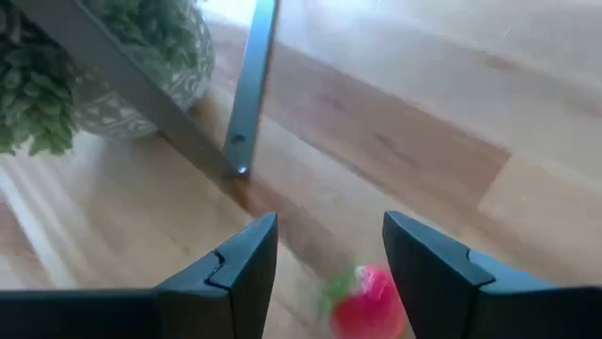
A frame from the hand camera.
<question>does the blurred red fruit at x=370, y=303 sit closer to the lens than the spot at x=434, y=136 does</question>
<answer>yep</answer>
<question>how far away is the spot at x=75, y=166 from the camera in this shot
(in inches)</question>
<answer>7.1 inches from the camera.</answer>
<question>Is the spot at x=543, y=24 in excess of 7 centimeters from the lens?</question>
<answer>yep</answer>
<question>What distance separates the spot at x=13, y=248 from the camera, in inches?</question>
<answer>The depth is 6.4 inches.</answer>
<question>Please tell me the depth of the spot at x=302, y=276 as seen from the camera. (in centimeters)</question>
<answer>Looks like 12.1 centimeters.</answer>
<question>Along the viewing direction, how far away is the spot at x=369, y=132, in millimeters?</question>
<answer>That's 143 millimeters.</answer>
